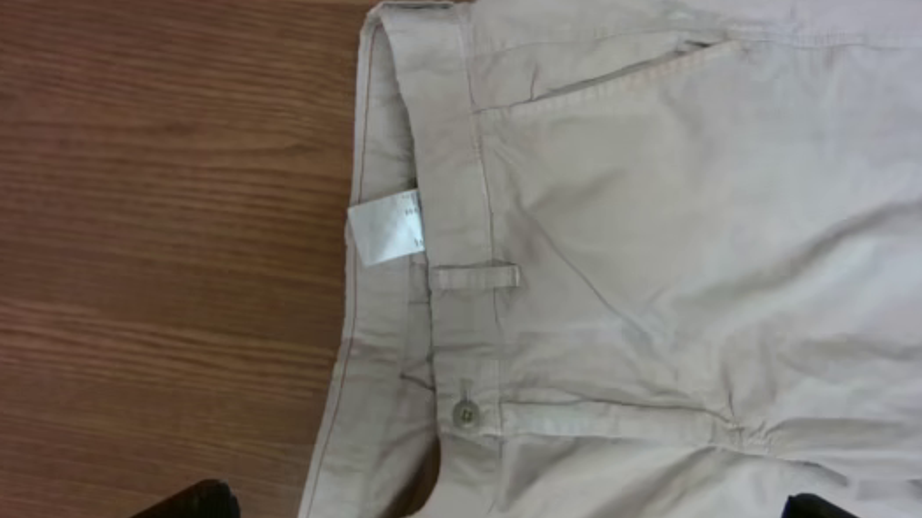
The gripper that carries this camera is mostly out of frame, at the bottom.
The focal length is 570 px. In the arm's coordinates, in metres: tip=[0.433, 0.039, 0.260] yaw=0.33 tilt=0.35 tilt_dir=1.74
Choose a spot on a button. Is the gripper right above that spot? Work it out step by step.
Button: pixel (464, 413)
Where the gripper would land: (485, 318)
Error right in the image ≈ -0.014 m
Error up in the image ≈ -0.062 m
Image right, in the arm's axes = (cos(yaw), sin(yaw)) = (cos(0.33), sin(0.33)) = (0.946, 0.324)
Image up, in the arm's axes = (-sin(yaw), cos(yaw)) = (-0.324, 0.946)
Move = error right · image right + error up · image up = -0.014 · (0.946, 0.324) + (-0.062) · (-0.324, 0.946) = (0.007, -0.063) m
Goal = tip + move = (0.433, 0.039) + (0.007, -0.063) = (0.440, -0.024) m
Distance to move = √(0.007² + (-0.063)²) = 0.063 m
Lined up (within 0.02 m)? 0.063 ≥ 0.02, so no
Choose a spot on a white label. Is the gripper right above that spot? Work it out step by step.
White label: pixel (387, 222)
Where the gripper would land: (485, 318)
Error right in the image ≈ -0.061 m
Error up in the image ≈ 0.060 m
Image right, in the arm's axes = (cos(yaw), sin(yaw)) = (cos(0.33), sin(0.33)) = (0.946, 0.324)
Image up, in the arm's axes = (-sin(yaw), cos(yaw)) = (-0.324, 0.946)
Move = error right · image right + error up · image up = -0.061 · (0.946, 0.324) + 0.060 · (-0.324, 0.946) = (-0.077, 0.037) m
Goal = tip + move = (0.433, 0.039) + (-0.077, 0.037) = (0.356, 0.076) m
Distance to move = √((-0.077)² + 0.037²) = 0.085 m
Lined up (within 0.02 m)? 0.085 ≥ 0.02, so no
